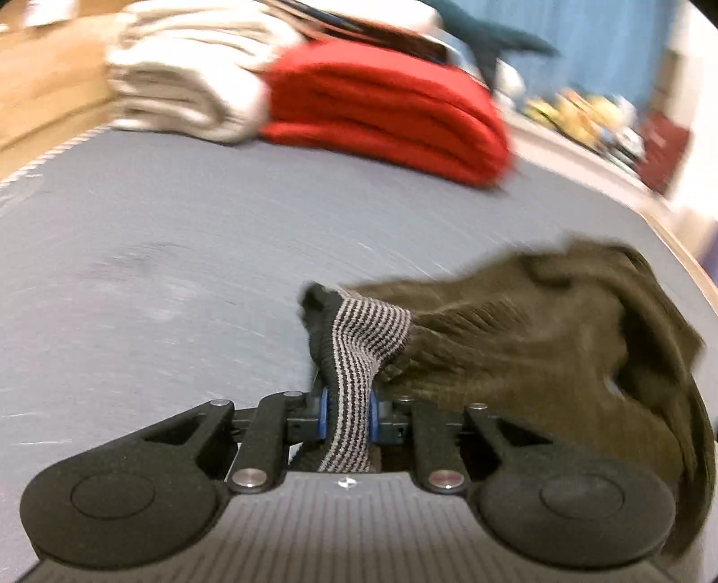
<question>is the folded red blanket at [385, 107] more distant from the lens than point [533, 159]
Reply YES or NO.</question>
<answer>NO</answer>
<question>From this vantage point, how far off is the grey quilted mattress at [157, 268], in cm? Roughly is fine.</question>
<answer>35 centimetres</answer>
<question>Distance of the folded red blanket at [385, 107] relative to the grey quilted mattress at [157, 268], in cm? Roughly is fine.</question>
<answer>55 centimetres</answer>
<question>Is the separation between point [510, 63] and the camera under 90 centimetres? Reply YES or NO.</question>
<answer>NO</answer>
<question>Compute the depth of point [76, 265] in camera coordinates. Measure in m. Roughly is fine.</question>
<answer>0.33 metres</answer>
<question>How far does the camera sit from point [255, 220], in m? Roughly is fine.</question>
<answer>0.45 metres</answer>
